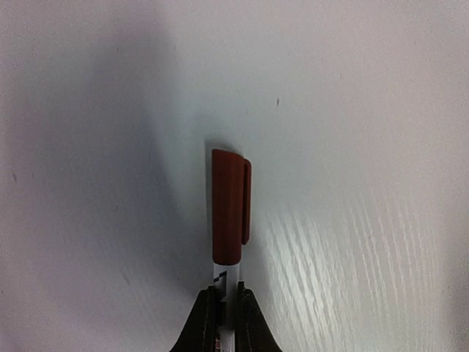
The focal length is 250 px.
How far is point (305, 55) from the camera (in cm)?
9.6
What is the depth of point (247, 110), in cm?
9.5
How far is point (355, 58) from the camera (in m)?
0.097
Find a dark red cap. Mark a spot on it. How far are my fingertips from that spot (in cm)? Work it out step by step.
Where the fingertips would meet: pixel (229, 297), depth ≈ 9.4 cm
Dark red cap: pixel (230, 168), depth ≈ 8.8 cm
Ahead = object depth − fingertip depth = 8.8 − 9.4 = -0.6 cm
Right of the fingertips ≈ 0.0 cm
Down from the fingertips ≈ -5.3 cm
Distance = √(ahead² + right² + down²) = √((-0.6)² + 0.0² + (-5.3)²) = 5.3 cm
